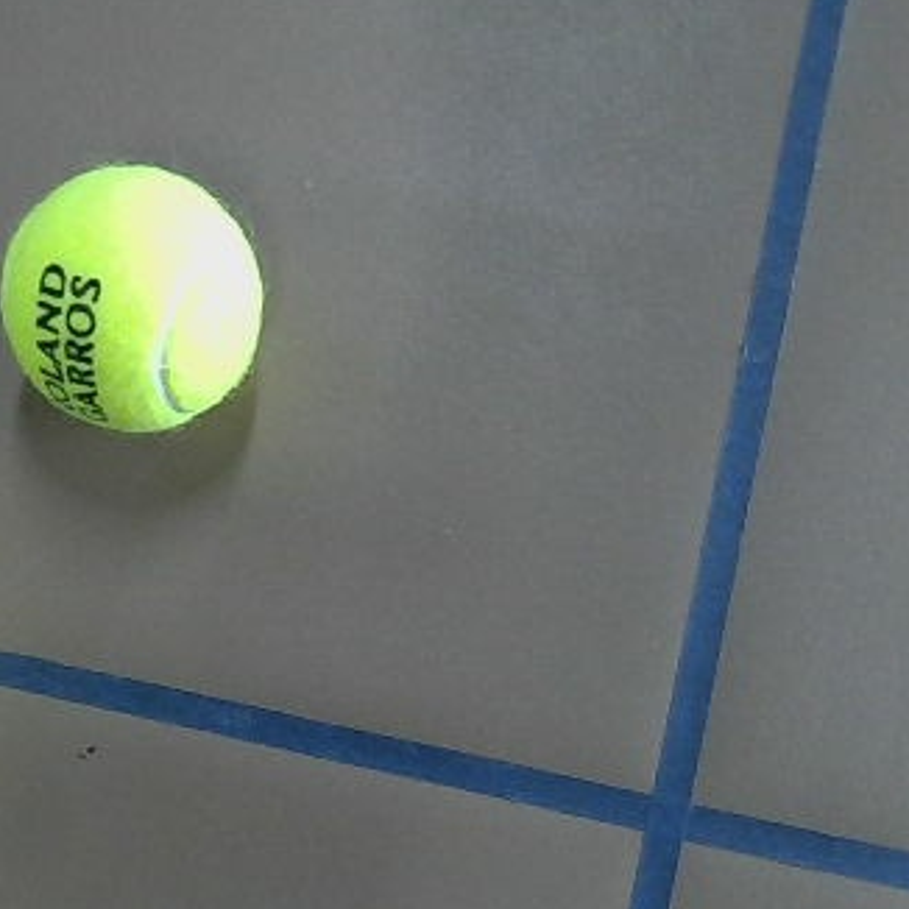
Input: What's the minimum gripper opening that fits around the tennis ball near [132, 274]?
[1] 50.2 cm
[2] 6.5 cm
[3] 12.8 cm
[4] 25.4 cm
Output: [2]
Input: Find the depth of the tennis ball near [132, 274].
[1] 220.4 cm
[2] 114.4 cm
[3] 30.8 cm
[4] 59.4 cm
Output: [3]
